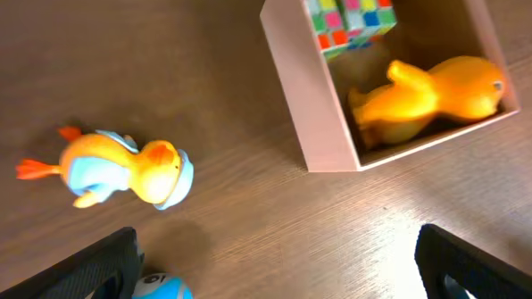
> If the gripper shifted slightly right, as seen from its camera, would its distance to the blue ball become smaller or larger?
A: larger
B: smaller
A
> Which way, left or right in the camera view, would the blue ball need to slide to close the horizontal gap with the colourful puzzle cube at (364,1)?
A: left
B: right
B
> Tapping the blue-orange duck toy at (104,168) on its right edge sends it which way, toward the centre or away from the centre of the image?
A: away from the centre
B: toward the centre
A
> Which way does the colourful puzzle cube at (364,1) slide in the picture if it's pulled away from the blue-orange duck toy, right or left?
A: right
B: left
A
